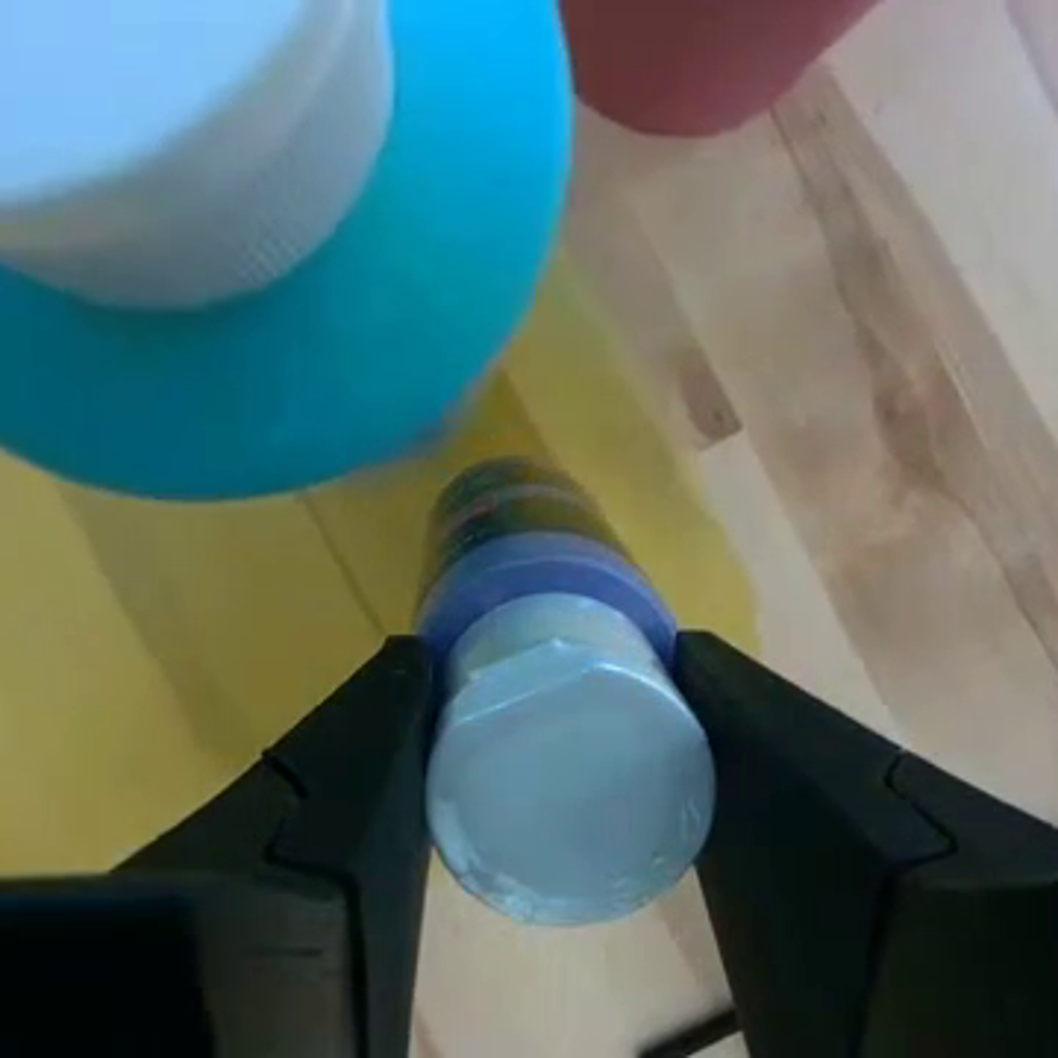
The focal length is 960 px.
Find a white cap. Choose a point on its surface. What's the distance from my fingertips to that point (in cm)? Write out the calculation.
Where the fingertips would meet: at (574, 684), depth ≈ 10.9 cm
White cap: at (568, 762), depth ≈ 8.5 cm
Ahead = object depth - fingertip depth = 8.5 - 10.9 = -2.4 cm
Right of the fingertips ≈ -0.3 cm
Down from the fingertips ≈ 0.3 cm
Distance = √(ahead² + right² + down²) = √((-2.4)² + (-0.3)² + 0.3²) = 2.4 cm
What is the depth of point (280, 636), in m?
0.20
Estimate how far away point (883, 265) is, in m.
0.20
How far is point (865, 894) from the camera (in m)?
0.07
